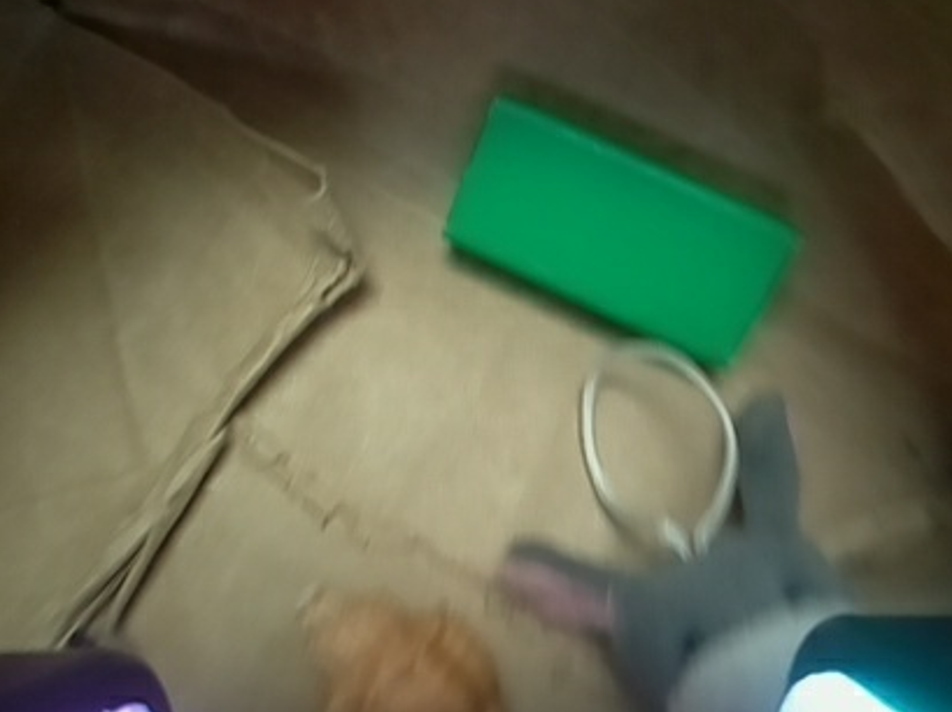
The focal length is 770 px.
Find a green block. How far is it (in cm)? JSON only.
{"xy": [622, 229], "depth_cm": 14.0}
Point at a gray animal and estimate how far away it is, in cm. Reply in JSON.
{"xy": [727, 613], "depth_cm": 11.5}
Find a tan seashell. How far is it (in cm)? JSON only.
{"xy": [415, 708], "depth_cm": 11.9}
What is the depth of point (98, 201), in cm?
15.7
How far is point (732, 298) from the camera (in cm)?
13.9
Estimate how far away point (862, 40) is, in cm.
10.1
